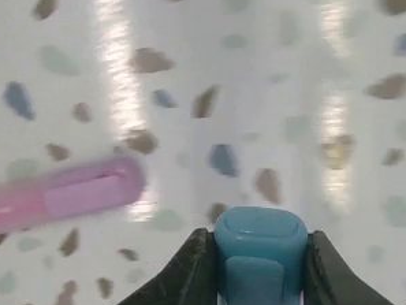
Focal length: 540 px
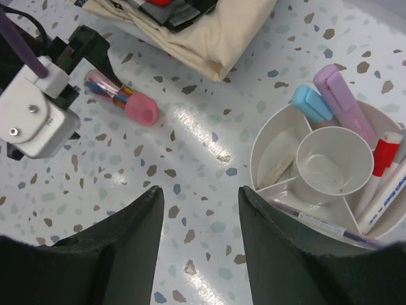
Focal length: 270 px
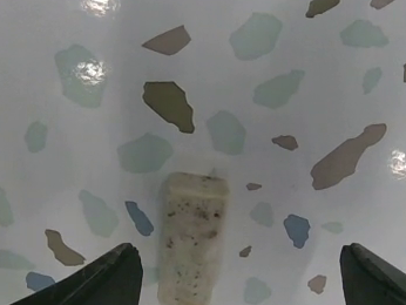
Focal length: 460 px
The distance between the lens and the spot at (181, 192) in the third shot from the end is 11.0 in.
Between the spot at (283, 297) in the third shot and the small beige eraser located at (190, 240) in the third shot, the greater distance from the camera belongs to the spot at (283, 297) in the third shot.
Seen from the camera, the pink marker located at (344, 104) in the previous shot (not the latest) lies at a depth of 9.9 in.
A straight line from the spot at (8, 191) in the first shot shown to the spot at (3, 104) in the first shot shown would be 1.7 in long.
